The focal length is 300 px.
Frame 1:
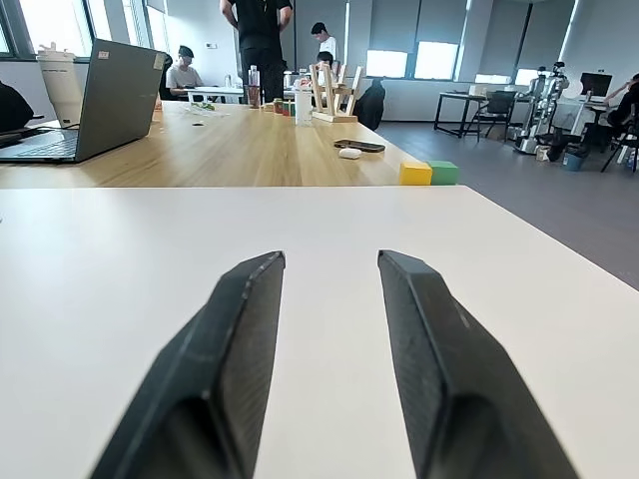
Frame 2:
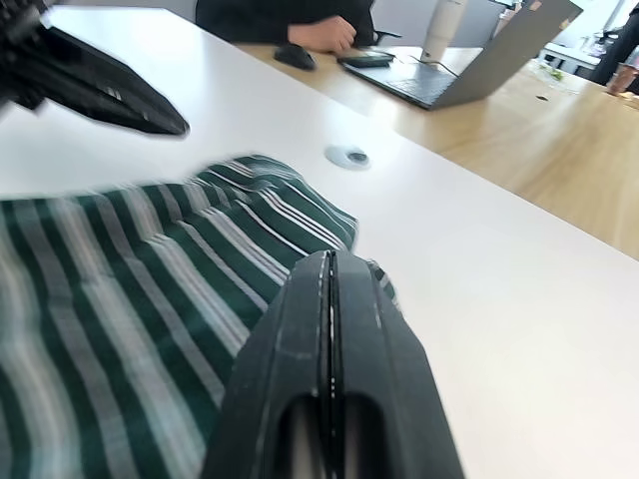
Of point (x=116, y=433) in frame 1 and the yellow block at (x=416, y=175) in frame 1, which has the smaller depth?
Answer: Point (x=116, y=433) in frame 1
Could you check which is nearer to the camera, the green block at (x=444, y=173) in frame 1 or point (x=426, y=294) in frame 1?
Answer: Point (x=426, y=294) in frame 1
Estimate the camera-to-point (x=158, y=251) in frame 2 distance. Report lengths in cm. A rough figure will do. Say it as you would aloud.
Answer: Nineteen centimetres
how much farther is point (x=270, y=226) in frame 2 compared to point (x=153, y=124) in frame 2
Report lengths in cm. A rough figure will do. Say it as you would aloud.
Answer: Three centimetres
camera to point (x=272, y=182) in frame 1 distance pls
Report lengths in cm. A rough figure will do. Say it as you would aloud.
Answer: Fifty-four centimetres
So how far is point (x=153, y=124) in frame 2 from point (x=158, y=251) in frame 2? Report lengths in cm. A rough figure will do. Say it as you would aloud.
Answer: Seven centimetres
